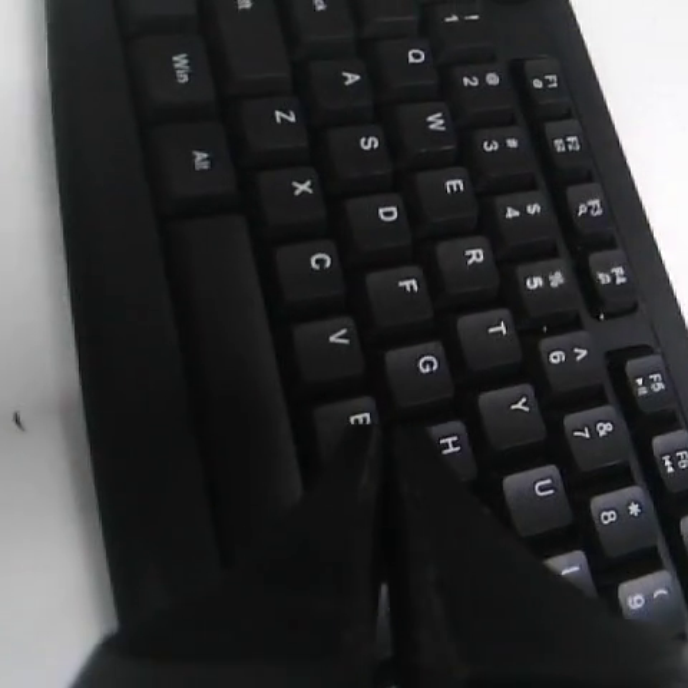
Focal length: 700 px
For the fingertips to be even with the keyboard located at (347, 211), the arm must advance 65 mm.
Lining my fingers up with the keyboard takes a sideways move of 8 mm left.
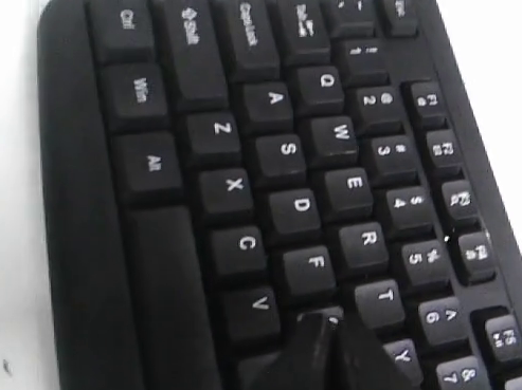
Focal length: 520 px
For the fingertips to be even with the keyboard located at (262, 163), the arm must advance 58 mm.
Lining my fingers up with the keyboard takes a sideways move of 21 mm left.
